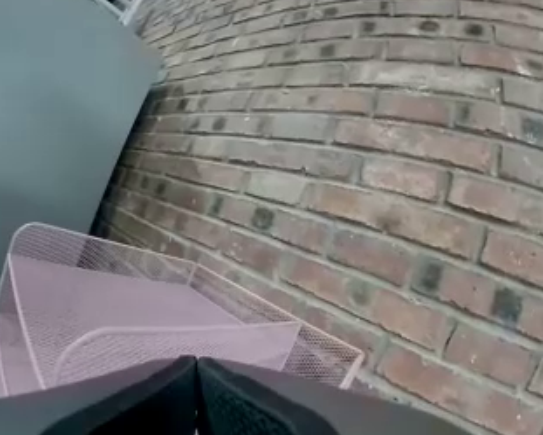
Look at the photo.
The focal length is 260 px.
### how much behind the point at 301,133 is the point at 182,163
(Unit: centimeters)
Approx. 11.8 centimeters.

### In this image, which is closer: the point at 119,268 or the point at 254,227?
The point at 119,268.

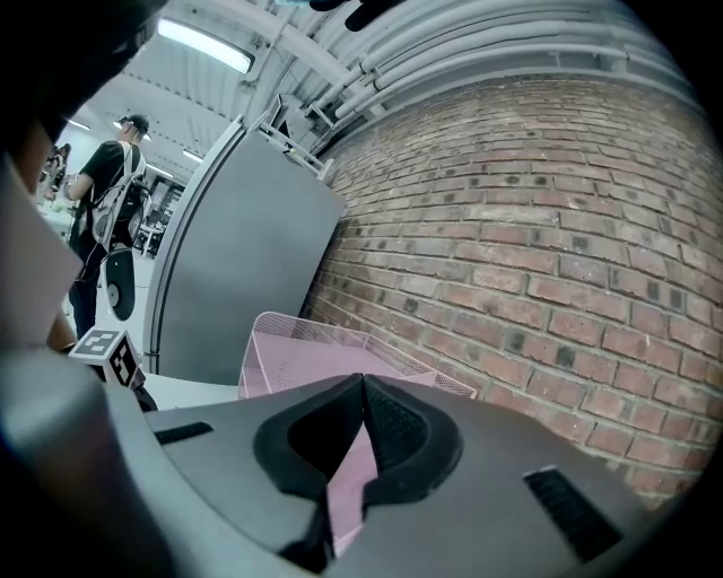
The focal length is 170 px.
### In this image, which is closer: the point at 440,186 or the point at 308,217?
The point at 440,186.

